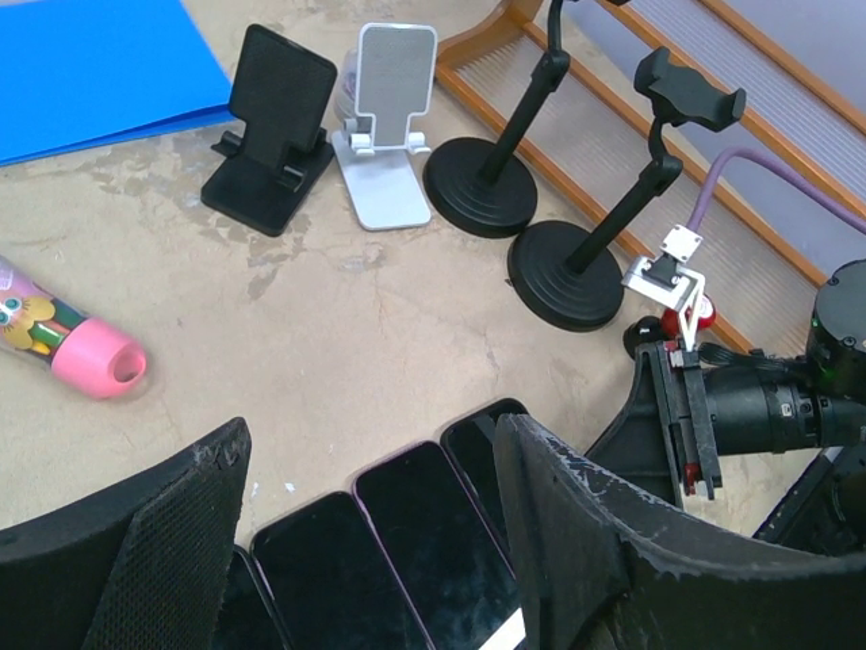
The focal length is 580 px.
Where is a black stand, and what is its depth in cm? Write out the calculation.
Pixel: (256, 190)
Endpoints: (251, 226), (303, 49)
Span in pixels = sqrt((303 - 251)^2 + (226 - 49)^2) = 184 px
Physical span ≈ 13.4 cm
Depth = focal length * physical span / span in pixels = 580 * 13.4 / 184 = 42.2 cm
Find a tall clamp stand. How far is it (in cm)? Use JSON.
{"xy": [563, 264], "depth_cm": 51.7}
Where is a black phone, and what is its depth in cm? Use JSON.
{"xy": [248, 619], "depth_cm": 32.2}
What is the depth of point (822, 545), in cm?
46.3
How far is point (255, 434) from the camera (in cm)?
38.1
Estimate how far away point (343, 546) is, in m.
0.357
